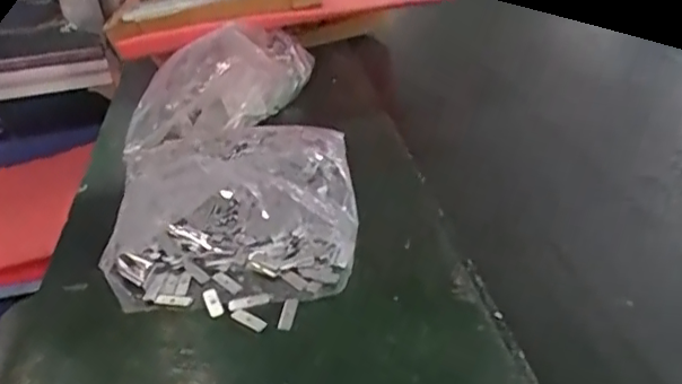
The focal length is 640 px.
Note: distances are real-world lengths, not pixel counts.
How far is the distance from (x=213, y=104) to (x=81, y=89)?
1.323 feet

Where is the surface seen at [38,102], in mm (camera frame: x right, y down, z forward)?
(-437, -130, 926)

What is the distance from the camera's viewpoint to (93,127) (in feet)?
2.860

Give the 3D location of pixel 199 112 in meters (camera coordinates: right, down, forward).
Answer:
(-0.129, -0.072, 0.582)

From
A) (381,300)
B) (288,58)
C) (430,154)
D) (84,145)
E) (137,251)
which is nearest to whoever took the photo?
(381,300)

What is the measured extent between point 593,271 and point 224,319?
27.3 cm

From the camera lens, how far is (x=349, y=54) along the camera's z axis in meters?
0.728

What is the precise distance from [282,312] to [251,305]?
2.1cm

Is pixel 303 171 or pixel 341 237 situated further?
pixel 303 171

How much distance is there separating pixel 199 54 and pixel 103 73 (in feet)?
1.216

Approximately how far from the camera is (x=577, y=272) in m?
0.486

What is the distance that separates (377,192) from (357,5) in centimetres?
23.7

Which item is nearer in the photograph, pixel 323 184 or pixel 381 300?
pixel 381 300

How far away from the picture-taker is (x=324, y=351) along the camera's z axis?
35.6 cm

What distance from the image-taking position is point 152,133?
0.551 metres

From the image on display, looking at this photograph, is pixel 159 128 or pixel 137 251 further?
pixel 159 128

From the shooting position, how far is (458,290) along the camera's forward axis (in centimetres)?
38.4

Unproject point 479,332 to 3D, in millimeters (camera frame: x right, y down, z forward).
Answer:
(76, 78, 353)

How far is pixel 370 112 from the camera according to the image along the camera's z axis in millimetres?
637

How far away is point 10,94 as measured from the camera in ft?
3.124

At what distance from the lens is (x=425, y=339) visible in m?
0.357

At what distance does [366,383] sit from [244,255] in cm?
13.7

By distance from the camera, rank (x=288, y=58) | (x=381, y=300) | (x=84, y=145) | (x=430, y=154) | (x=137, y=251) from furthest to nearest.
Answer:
(x=84, y=145) > (x=288, y=58) > (x=430, y=154) > (x=137, y=251) > (x=381, y=300)
